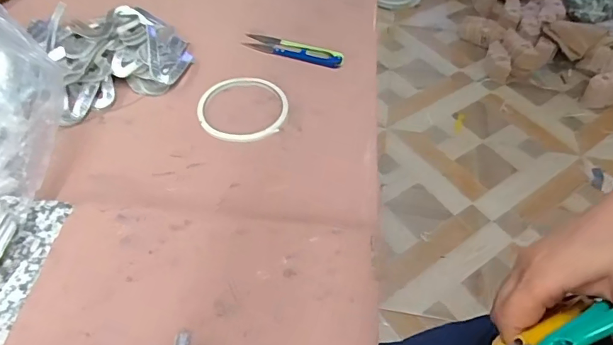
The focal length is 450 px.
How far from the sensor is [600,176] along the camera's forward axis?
1.347 metres

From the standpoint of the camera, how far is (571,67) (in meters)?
1.630

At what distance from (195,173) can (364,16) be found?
0.290 m

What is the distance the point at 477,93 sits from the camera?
1.591 metres

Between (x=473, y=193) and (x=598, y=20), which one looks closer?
(x=473, y=193)

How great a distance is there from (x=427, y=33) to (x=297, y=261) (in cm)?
169.0

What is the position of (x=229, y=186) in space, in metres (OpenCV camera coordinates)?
(-0.068, 0.012, 0.394)

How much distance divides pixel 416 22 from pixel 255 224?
1721mm

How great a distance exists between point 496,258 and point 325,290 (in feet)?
3.222

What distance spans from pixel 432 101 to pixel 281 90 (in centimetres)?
125.8

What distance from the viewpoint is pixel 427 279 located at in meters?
1.115

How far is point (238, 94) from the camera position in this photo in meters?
0.465

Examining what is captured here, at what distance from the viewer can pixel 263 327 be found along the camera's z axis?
0.964 ft

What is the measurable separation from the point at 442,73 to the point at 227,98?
133.9cm

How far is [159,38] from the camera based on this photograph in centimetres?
48.8

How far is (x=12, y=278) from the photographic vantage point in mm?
305

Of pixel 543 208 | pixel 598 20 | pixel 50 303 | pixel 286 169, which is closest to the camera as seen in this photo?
pixel 50 303

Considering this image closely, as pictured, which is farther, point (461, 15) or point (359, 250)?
point (461, 15)

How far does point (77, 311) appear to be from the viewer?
0.959 feet

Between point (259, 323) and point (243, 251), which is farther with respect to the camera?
point (243, 251)

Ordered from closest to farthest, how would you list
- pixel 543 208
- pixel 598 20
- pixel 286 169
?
pixel 286 169 → pixel 543 208 → pixel 598 20

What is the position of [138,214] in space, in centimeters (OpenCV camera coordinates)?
(-12.7, 3.2, 34.0)

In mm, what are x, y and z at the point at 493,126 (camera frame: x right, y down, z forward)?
(614, -151, 1472)
